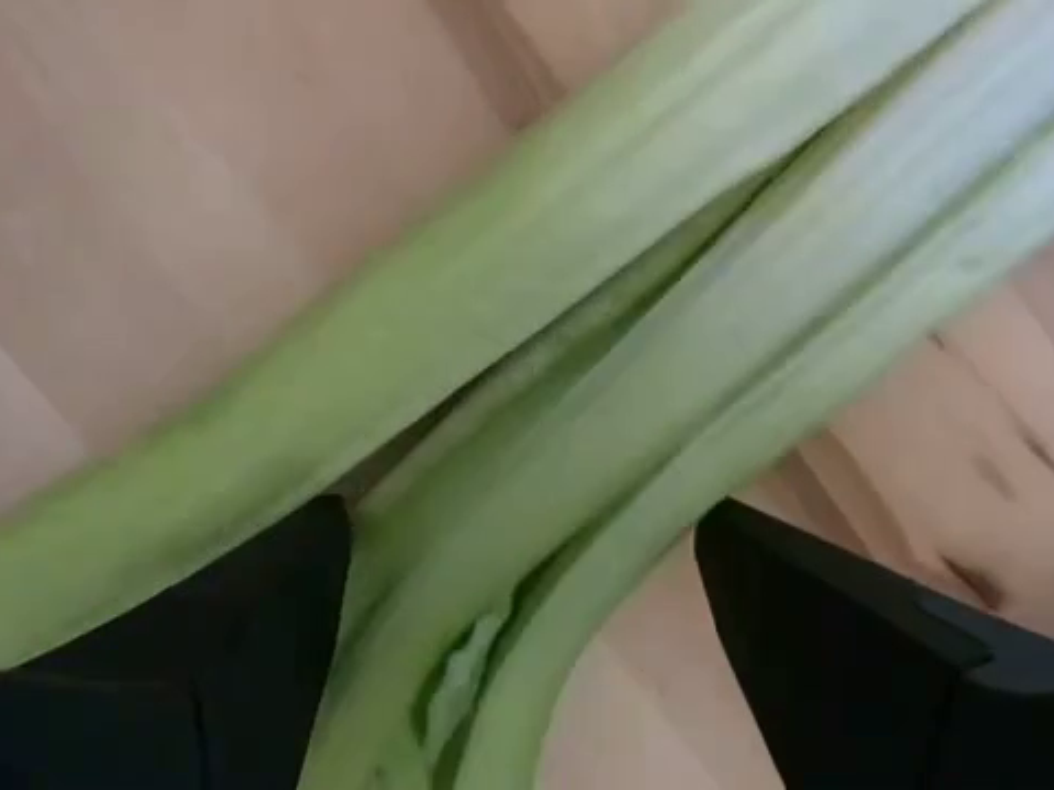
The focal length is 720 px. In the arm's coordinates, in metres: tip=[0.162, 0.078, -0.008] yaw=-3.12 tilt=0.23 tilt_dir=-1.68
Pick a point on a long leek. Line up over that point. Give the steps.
Long leek: pixel (646, 330)
Spot straight below the gripper: (536, 520)
Gap right in the image ≈ 0.014 m
Gap up in the image ≈ 0.030 m
Image right, in the arm's axes = (cos(yaw), sin(yaw)) = (cos(-3.12), sin(-3.12)) = (-1.000, -0.022)
Image up, in the arm's axes = (-sin(yaw), cos(yaw)) = (0.022, -1.000)
Move = gap right × image right + gap up × image up = 0.014 × (-1.000, -0.022) + 0.030 × (0.022, -1.000) = (-0.013, -0.030) m
Target = tip + move = (0.162, 0.078) + (-0.013, -0.030) = (0.149, 0.048) m
Distance to move = √((-0.013)² + (-0.030)²) = 0.033 m
Lined up before the move (within 0.02 m)? 0.033 ≥ 0.02, so no
